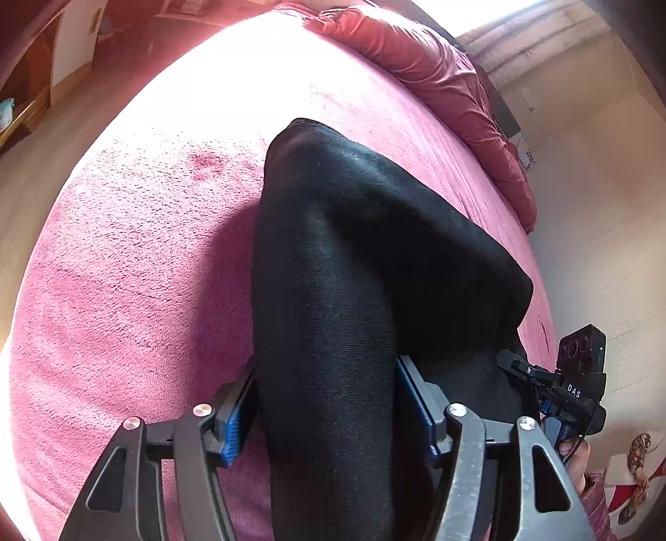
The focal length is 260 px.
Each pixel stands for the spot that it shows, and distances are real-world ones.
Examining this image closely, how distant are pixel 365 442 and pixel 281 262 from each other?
71 millimetres

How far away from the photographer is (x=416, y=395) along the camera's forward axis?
0.088m

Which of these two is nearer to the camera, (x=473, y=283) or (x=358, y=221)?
(x=358, y=221)

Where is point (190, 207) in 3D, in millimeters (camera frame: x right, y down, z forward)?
(-83, -50, 133)

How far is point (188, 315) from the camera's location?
11.7 cm

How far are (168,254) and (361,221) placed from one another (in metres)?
0.103

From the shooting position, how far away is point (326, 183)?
0.099m

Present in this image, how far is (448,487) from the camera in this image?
44 mm

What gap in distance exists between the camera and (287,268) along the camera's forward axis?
0.091 m

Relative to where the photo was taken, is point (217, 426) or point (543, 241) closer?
point (217, 426)

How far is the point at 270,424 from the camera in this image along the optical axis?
0.263ft

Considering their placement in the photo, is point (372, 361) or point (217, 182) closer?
point (372, 361)

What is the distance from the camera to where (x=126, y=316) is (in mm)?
99

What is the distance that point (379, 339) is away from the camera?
0.096 m

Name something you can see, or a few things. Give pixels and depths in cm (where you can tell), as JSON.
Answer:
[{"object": "pink fleece blanket", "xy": [138, 271], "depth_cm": 10.8}, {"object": "rumpled red duvet", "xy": [449, 83]}]

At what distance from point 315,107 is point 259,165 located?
143mm

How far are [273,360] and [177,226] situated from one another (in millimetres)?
101

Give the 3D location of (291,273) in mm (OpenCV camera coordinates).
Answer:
(-13, -6, 90)
